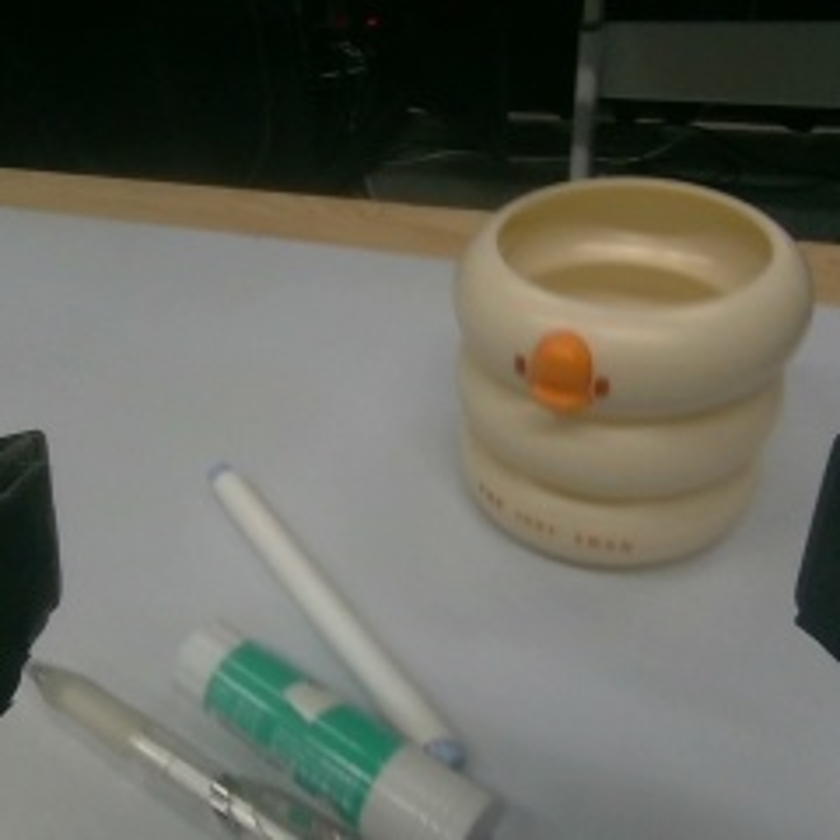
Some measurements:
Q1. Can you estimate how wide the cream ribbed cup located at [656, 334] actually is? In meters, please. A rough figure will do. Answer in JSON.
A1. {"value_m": 0.09}

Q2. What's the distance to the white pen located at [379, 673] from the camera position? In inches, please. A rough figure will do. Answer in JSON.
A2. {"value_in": 9}

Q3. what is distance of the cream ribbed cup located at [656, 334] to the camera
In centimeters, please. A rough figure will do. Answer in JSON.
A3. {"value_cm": 19}

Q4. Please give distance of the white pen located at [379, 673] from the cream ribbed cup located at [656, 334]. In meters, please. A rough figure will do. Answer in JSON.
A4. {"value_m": 0.12}

